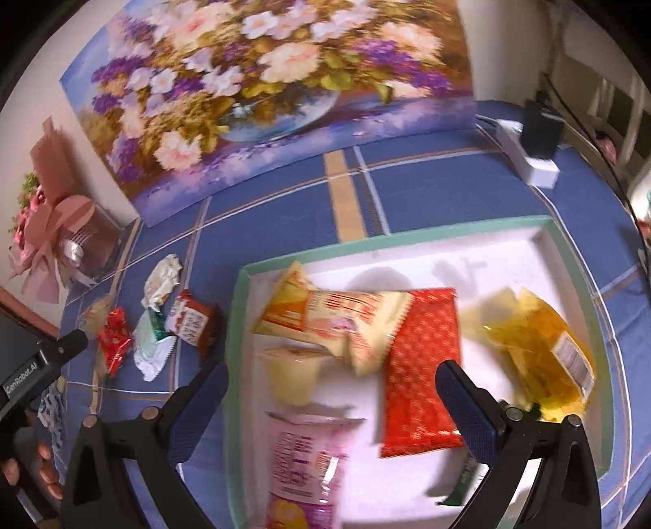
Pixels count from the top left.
Comparing the jelly cup located at (291,372) with the flower painting located at (265,81), the object at greater depth is the flower painting.
Seen from the camera, the pink packet located at (305,464) lies at a depth of twelve centimetres.
Relative to the camera, the yellow packet located at (338,313) sits at a depth of sixteen centimetres.
From the viewpoint of this photo, the red packet located at (419,366) is fifteen centimetres away.
The estimated depth of the spot at pixel (366,335) from the camera is fifteen centimetres.
In this image, the spot at pixel (244,148) is behind the spot at pixel (197,454) by roughly thirteen centimetres.
